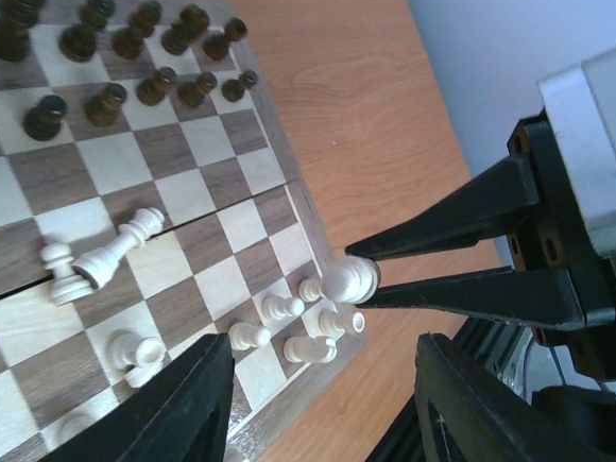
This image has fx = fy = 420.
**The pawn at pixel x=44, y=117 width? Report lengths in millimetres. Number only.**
15

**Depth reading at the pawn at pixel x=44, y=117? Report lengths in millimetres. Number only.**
182

